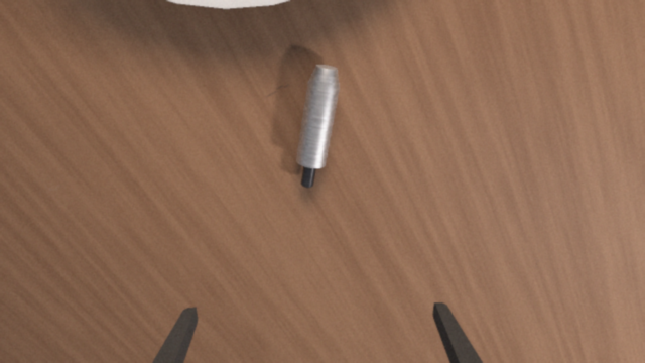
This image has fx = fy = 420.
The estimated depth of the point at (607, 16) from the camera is 16.4cm.
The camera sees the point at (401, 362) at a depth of 23.8cm.
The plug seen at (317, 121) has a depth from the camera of 16.1cm.
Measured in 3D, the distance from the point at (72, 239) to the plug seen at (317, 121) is 12.5cm.
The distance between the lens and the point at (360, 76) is 16.7cm.
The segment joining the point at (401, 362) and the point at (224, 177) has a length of 14.7cm.
